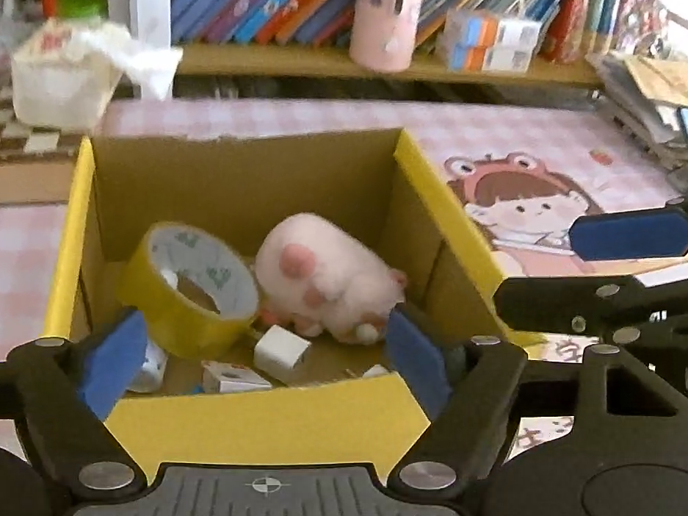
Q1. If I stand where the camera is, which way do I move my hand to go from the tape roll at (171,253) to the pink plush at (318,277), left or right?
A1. Right.

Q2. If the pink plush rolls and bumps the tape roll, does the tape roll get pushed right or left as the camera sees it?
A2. Left.

